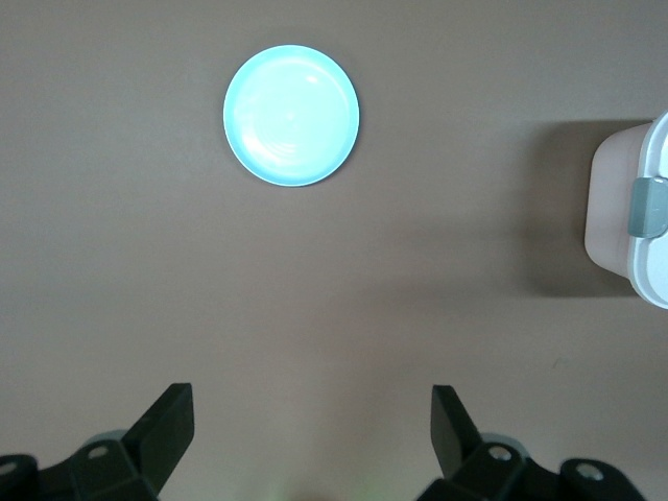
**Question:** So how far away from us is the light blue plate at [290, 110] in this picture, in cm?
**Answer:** 55.9

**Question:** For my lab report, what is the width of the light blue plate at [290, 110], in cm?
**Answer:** 18.5

